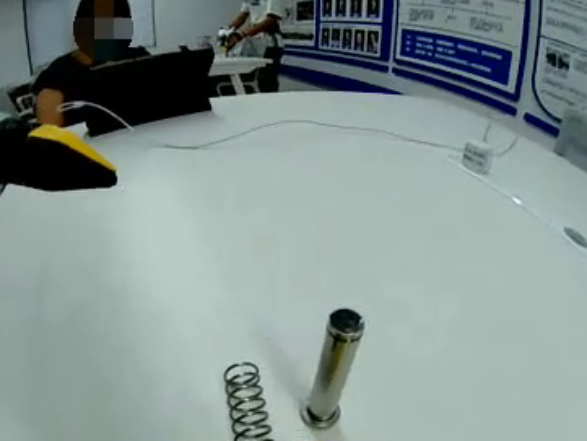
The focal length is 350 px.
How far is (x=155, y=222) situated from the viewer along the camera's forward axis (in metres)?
0.253

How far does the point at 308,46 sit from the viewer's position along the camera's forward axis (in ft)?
11.970

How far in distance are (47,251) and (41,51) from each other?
15.077 feet

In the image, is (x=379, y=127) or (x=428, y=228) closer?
(x=428, y=228)

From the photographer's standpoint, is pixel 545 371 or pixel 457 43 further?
pixel 457 43

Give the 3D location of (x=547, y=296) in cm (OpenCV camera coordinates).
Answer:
(19.8, 4.7, 20.7)

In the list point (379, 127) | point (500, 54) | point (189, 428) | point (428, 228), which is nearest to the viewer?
point (189, 428)

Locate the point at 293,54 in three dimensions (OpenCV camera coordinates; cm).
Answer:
(4.6, -211.2, 397.6)

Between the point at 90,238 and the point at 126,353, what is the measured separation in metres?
0.126

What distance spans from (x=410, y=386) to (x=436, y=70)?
8.792ft

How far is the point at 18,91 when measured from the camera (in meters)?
2.916

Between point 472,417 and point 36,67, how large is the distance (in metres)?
4.872

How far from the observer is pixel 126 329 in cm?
15.8

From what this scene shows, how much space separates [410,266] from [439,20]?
2.624 m

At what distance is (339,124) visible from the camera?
0.543 m

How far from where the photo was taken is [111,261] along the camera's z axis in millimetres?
209

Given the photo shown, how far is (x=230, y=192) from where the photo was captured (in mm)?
301

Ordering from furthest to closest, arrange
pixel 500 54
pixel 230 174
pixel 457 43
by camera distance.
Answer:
pixel 457 43
pixel 500 54
pixel 230 174

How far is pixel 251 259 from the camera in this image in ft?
0.716

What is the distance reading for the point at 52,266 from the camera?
200 mm

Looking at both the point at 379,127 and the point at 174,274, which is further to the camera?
the point at 379,127

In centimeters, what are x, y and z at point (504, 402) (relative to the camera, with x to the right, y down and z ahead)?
(11.1, 8.5, 13.2)

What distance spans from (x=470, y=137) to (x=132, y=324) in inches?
26.56
